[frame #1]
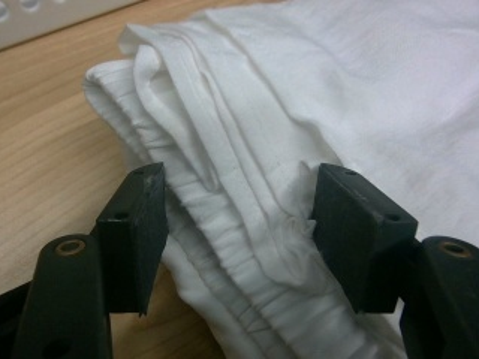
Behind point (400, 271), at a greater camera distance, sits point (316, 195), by 2 cm.
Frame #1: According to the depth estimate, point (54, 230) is 12 cm from the camera.
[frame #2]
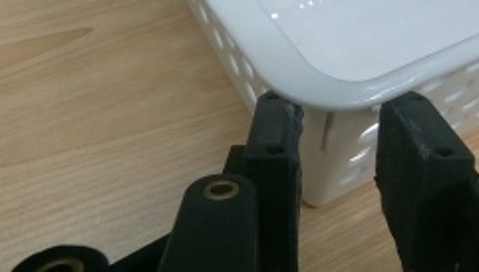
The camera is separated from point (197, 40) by 20 cm.
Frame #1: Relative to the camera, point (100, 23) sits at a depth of 18 cm.
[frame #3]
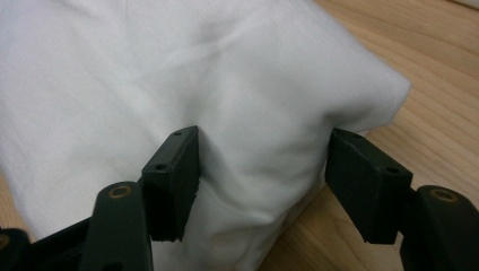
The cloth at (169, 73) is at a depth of 12 cm.
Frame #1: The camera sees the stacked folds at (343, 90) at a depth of 12 cm.
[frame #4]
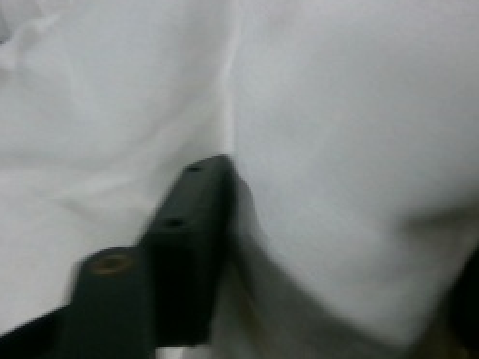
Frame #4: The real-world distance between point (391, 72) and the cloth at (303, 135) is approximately 2 cm.
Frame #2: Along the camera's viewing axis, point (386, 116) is 9 cm out.
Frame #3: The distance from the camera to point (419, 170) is 12 cm.
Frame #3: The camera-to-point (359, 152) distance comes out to 8 cm.
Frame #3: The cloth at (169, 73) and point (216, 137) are 4 cm apart.
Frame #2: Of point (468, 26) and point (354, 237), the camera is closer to point (354, 237).
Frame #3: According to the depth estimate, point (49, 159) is 12 cm from the camera.
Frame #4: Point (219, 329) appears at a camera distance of 9 cm.
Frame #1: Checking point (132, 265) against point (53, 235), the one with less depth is point (132, 265).
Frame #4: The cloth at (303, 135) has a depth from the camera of 8 cm.
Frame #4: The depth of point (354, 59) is 8 cm.
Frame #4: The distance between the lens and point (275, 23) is 9 cm.
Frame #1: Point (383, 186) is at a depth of 11 cm.
